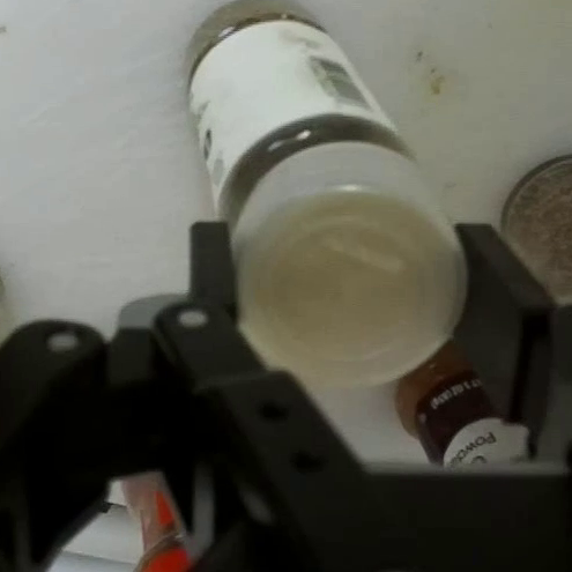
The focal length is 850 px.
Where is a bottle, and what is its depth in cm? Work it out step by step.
Pixel: (348, 257)
Edge pixels: (219, 211), (418, 167)
Size in pixels = sqrt((418 - 219)**2 + (211 - 167)**2) = 204 px
True size ~ 4.0 cm
Distance = focal length * true size / size in pixels = 850 * 4.0 / 204 = 16.7 cm
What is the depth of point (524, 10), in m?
0.26
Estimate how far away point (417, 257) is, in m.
0.16
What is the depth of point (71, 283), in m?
0.29
